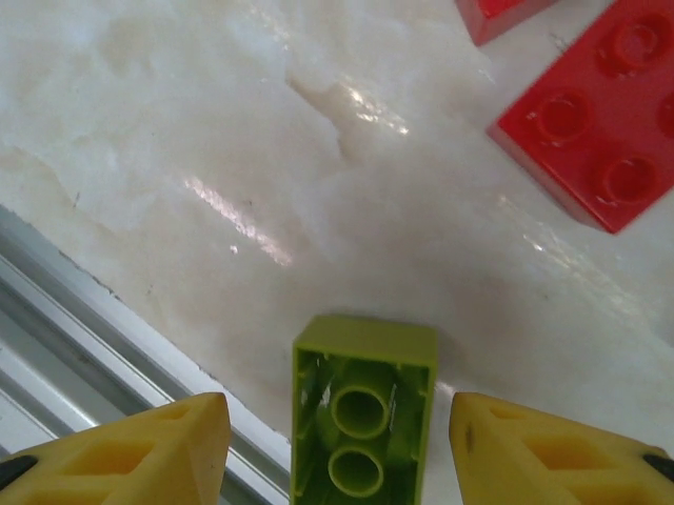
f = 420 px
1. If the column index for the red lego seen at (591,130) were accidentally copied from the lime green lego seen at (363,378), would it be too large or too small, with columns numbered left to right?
too small
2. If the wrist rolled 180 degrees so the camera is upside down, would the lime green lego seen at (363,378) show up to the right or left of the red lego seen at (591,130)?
right
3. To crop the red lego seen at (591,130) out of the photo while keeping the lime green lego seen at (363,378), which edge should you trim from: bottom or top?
top
